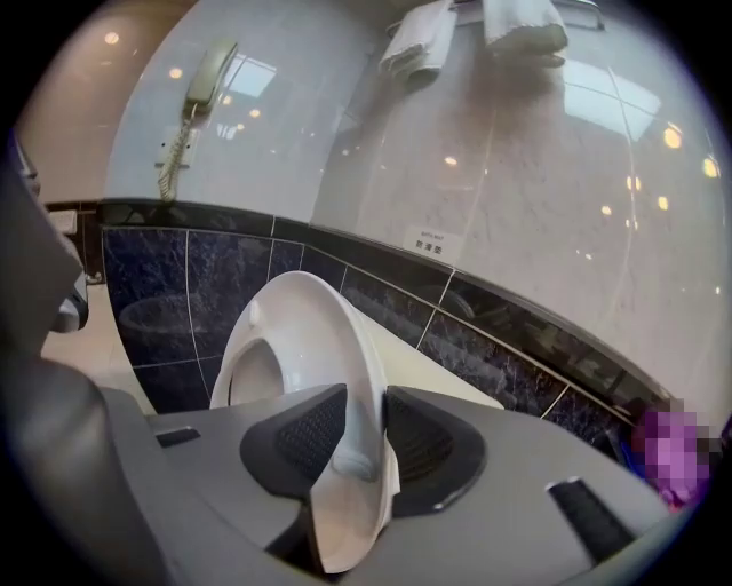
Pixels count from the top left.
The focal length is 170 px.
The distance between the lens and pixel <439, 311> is twenty-seven centimetres.
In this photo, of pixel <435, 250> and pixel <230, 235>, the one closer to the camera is pixel <435, 250>.
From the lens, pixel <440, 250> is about twenty-six centimetres away.
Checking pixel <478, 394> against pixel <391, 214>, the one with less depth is pixel <478, 394>.
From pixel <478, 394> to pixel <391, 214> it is thirty-three centimetres.
